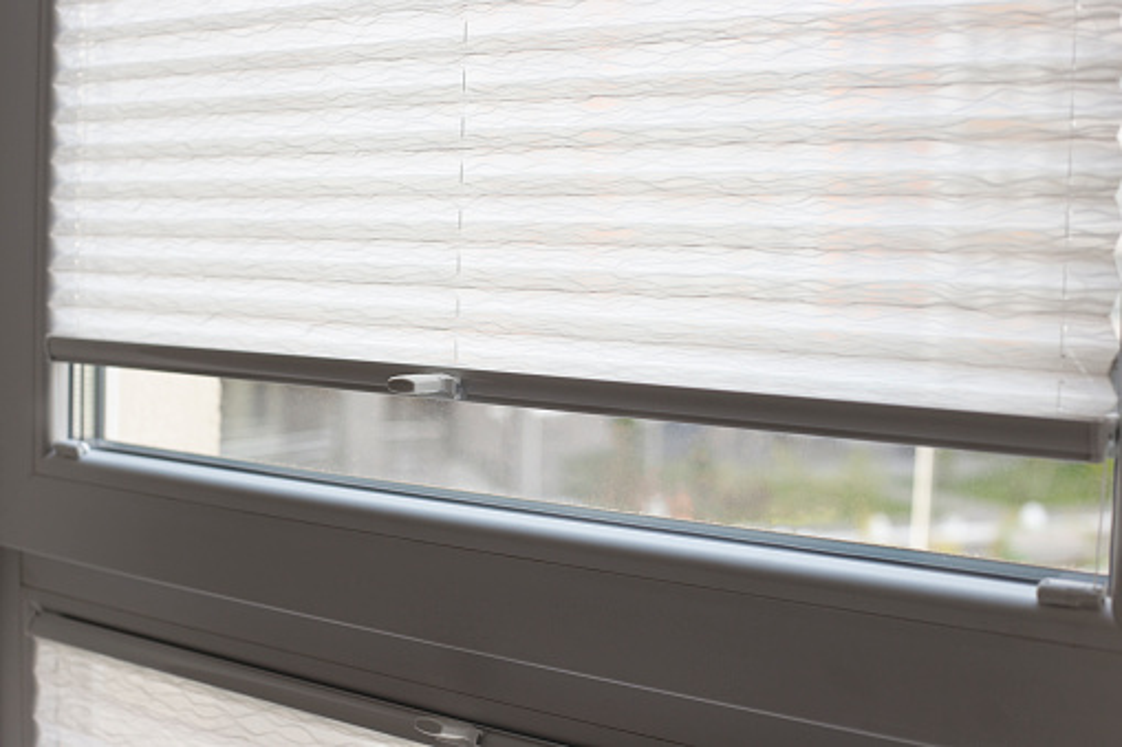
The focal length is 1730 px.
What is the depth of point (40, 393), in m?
1.18
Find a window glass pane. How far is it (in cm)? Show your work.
Position in the image: (640, 466)
Opposite edges: (111, 404), (1107, 518)
Span in pixels = √((1107 − 111)² + (518 − 404)²) = 1003 px
Physical span ≈ 54.9 cm
Distance = focal length × physical span ÷ span in pixels = 1730 × 54.9 ÷ 1003 = 94.7 cm
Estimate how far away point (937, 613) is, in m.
0.84
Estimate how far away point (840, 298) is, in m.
0.86
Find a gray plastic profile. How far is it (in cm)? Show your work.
Position in the image: (629, 399)
Opposite edges: (47, 347), (1114, 435)
Span in pixels = √((1114 − 47)² + (435 − 347)²) = 1071 px
Physical span ≈ 54.1 cm
Distance = focal length × physical span ÷ span in pixels = 1730 × 54.1 ÷ 1071 = 87.4 cm
